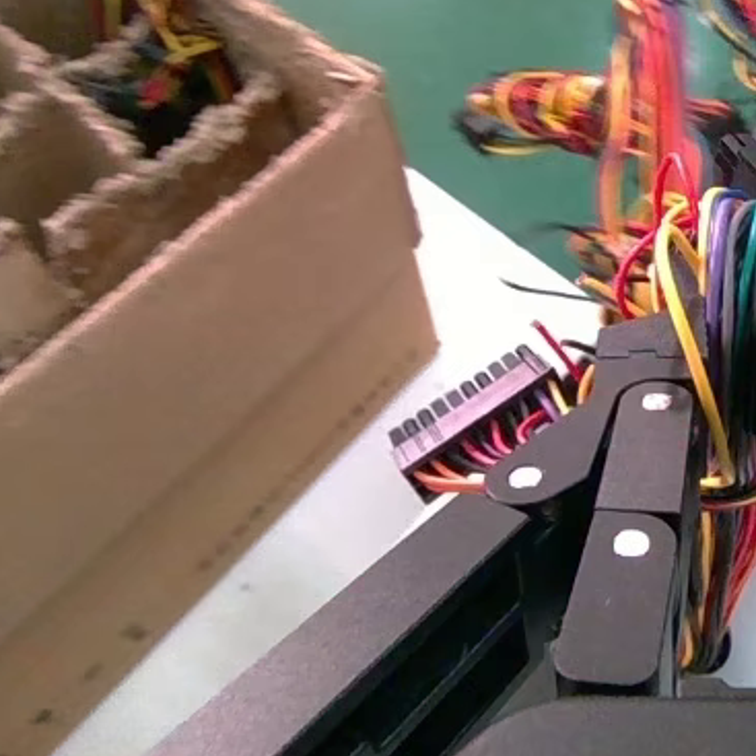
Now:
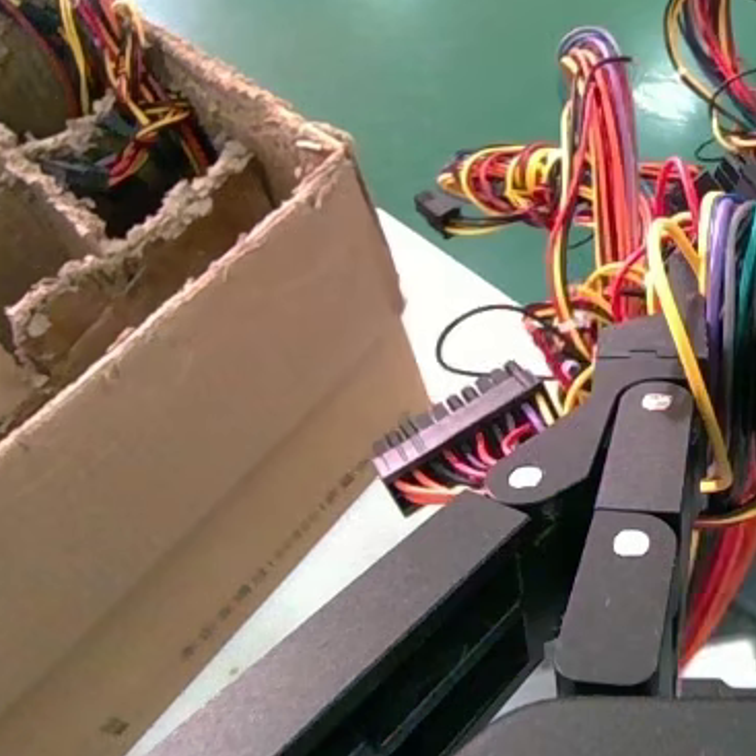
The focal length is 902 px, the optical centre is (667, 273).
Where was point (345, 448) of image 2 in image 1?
[360, 377]
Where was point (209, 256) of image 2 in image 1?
[237, 180]
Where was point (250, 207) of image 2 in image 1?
[274, 135]
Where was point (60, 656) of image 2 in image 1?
[89, 558]
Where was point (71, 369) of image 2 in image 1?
[104, 283]
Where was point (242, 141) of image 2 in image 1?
[271, 70]
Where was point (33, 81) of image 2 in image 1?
[61, 5]
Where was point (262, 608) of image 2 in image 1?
[273, 531]
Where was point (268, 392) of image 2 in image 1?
[292, 315]
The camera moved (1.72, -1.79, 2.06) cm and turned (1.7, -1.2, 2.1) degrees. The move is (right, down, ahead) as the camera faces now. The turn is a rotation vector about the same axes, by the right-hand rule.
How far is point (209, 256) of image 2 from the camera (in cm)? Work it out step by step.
In image 1: (237, 180)
Lens distortion: small
Without the rotation = (237, 180) rotated by (-1.7, 1.2, -2.1) degrees = (258, 223)
Disparity in x = 258 - 209 = 49 px
Pixels from centre = 258 - 667 = -409 px
Depth = (focal length * move right - pixels from centre * move ahead) / disparity = (902 * 1.72 - (-409) * 2.06) / 49 = (1551.44 - (-842.54)) / 49 = 2393.98 / 49 = 48.9 cm
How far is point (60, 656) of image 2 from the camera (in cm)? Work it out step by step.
In image 1: (89, 558)
Lens distortion: too large to triangulate
Estimated depth: about 44.1 cm
